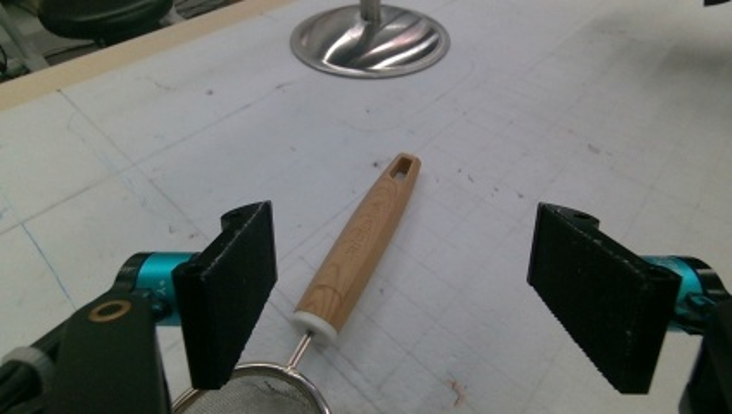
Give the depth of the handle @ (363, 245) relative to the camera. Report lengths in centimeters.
17.9 centimeters
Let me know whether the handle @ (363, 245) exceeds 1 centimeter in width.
yes
